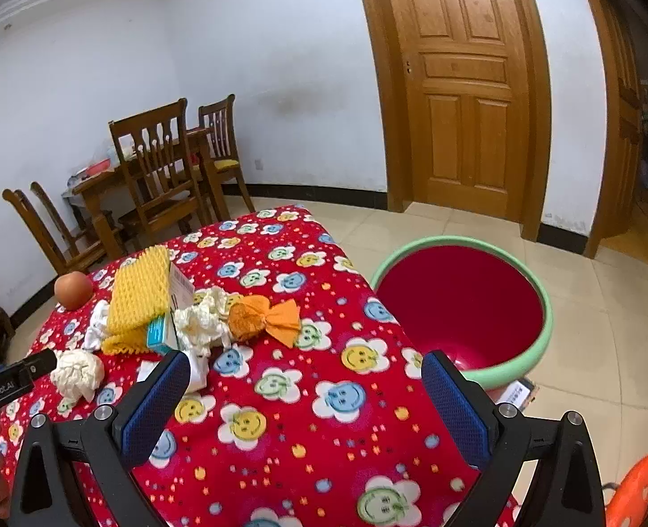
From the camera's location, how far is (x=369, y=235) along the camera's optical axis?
1.55 m

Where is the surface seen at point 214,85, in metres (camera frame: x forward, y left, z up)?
(1.916, 0.929, 1.578)

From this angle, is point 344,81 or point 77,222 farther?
point 77,222

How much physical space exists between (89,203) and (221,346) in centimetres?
119.9

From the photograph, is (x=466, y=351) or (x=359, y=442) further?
(x=466, y=351)

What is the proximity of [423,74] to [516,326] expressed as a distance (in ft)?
5.29

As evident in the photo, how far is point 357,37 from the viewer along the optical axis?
1198 millimetres

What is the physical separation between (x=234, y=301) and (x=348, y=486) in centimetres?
22.5

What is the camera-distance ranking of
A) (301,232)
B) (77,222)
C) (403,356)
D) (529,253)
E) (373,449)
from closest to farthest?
(373,449)
(403,356)
(301,232)
(529,253)
(77,222)

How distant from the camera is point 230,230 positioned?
46.8 cm

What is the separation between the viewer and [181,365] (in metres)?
0.09

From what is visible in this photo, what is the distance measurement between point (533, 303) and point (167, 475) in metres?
0.42

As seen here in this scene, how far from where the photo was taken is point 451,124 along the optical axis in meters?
1.41

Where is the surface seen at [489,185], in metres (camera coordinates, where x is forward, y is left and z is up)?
(1.464, -1.046, 0.493)

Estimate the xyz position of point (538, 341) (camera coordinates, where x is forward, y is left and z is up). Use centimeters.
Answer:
(20.7, -21.7, -7.5)

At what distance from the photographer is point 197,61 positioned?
6.042 ft

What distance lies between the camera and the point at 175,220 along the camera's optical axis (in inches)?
48.73

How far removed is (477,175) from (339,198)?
97.8 cm

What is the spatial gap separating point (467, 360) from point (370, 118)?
1485 millimetres

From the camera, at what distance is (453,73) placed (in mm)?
1207

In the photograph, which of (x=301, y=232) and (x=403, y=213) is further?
(x=403, y=213)

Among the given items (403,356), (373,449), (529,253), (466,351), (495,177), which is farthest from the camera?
(495,177)

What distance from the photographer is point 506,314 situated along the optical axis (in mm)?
355
